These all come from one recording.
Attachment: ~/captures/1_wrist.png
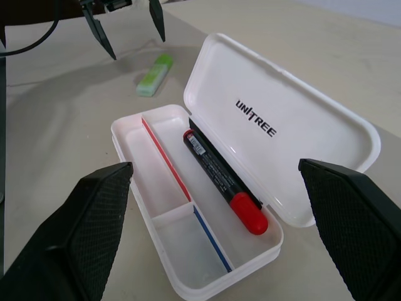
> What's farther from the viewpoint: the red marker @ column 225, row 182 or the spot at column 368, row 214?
Looking at the red marker @ column 225, row 182 and the spot at column 368, row 214, the one further back is the red marker @ column 225, row 182.
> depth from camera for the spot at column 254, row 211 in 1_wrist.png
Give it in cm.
The camera is separated from the spot at column 254, row 211 in 1_wrist.png by 19.6 cm.
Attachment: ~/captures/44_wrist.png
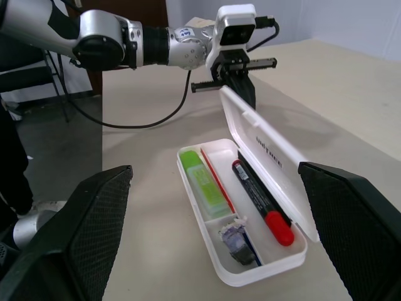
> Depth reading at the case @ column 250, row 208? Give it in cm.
In camera coordinates, the case @ column 250, row 208 has a depth of 28.7 cm.
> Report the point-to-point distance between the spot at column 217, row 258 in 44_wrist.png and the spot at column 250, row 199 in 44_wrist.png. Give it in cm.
Taking depth into account, the spot at column 217, row 258 in 44_wrist.png and the spot at column 250, row 199 in 44_wrist.png are 9.5 cm apart.
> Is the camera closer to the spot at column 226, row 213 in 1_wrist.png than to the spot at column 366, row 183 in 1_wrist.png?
No
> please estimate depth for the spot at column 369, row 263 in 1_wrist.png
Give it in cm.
The z-distance from the camera to the spot at column 369, row 263 in 1_wrist.png is 6.3 cm.
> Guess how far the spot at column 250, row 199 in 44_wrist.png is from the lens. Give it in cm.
In camera coordinates, the spot at column 250, row 199 in 44_wrist.png has a depth of 29.6 cm.
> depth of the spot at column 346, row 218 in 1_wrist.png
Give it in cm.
The distance from the camera to the spot at column 346, row 218 in 1_wrist.png is 7.2 cm.
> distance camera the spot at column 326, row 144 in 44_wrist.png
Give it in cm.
The depth at the spot at column 326, row 144 in 44_wrist.png is 38.3 cm.
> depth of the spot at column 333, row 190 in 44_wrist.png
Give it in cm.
The camera sees the spot at column 333, row 190 in 44_wrist.png at a depth of 7.8 cm.
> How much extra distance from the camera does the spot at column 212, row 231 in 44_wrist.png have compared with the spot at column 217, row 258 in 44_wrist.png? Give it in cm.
Measured from the camera, the spot at column 212, row 231 in 44_wrist.png sits behind the spot at column 217, row 258 in 44_wrist.png by 3.9 cm.
